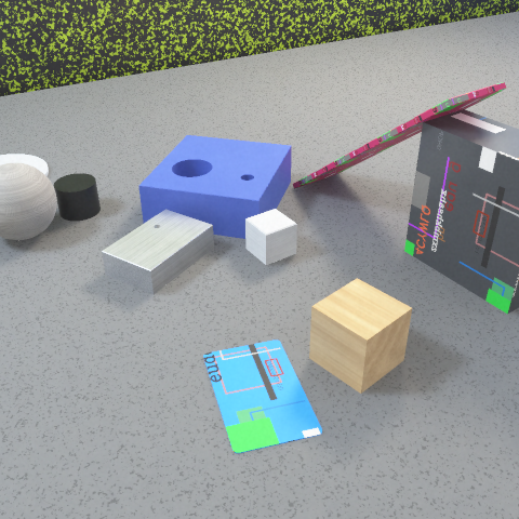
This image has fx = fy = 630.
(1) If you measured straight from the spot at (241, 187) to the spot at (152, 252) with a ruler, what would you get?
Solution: 4.0 inches.
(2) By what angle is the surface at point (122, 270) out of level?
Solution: 90 degrees.
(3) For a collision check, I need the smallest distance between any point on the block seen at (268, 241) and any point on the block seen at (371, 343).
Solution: 3.9 inches.
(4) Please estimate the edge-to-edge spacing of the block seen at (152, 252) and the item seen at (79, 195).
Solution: 3.0 inches.
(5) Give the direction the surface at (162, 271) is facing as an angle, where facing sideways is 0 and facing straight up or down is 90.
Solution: 0 degrees.
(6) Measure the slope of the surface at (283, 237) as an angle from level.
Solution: 90 degrees.
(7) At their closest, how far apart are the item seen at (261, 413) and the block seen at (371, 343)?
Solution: 0.5 inches.
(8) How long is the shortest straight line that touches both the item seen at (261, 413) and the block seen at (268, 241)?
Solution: 3.6 inches.
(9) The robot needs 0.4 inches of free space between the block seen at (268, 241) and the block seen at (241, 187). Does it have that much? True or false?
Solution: False.
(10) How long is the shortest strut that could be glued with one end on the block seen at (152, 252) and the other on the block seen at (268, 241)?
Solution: 1.1 inches.
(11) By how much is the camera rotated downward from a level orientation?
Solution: 34 degrees.
